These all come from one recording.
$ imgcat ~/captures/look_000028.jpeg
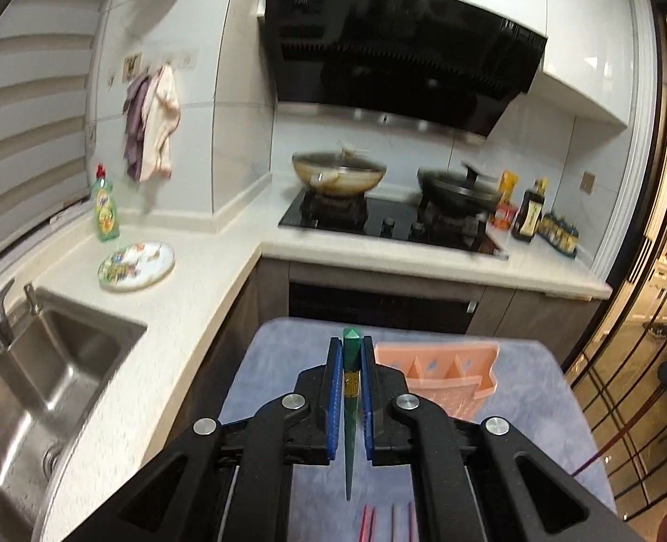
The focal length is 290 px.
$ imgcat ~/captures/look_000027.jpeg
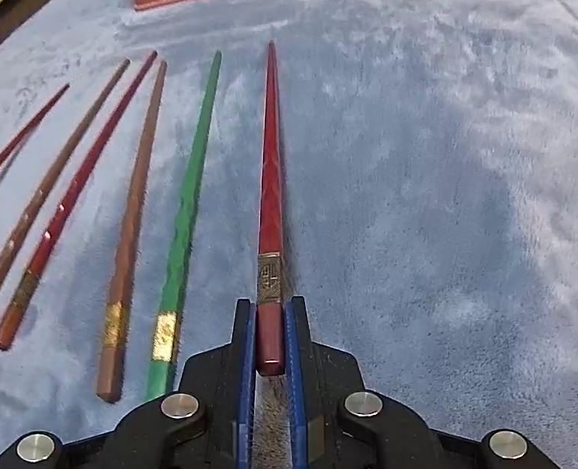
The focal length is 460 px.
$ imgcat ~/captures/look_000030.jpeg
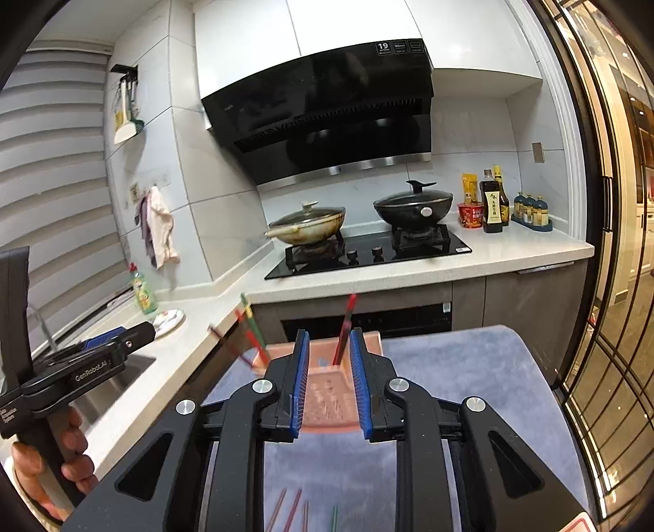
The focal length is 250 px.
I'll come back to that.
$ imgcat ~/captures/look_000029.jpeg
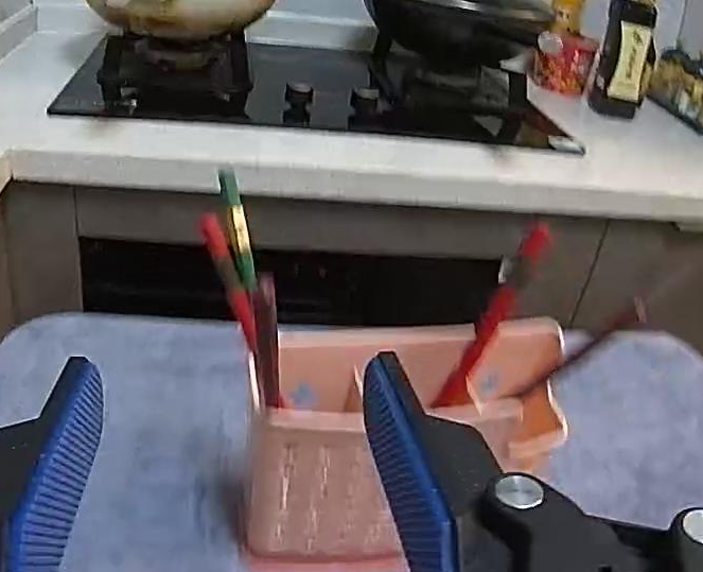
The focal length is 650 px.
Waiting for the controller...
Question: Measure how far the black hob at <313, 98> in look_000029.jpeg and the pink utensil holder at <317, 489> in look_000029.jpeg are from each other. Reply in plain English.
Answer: The direct distance between the black hob at <313, 98> in look_000029.jpeg and the pink utensil holder at <317, 489> in look_000029.jpeg works out to 636 mm.

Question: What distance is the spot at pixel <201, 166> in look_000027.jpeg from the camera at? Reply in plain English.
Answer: The distance between the lens and the spot at pixel <201, 166> in look_000027.jpeg is 224 mm.

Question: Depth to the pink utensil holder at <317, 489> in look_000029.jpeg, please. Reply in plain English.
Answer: The pink utensil holder at <317, 489> in look_000029.jpeg lies at roughly 340 mm from the camera.

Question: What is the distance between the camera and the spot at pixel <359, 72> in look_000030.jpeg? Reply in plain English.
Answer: Measured from the camera, the spot at pixel <359, 72> in look_000030.jpeg is 687 mm away.

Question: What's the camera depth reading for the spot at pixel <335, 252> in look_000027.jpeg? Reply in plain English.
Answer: Looking through the camera, the spot at pixel <335, 252> in look_000027.jpeg is about 176 mm away.

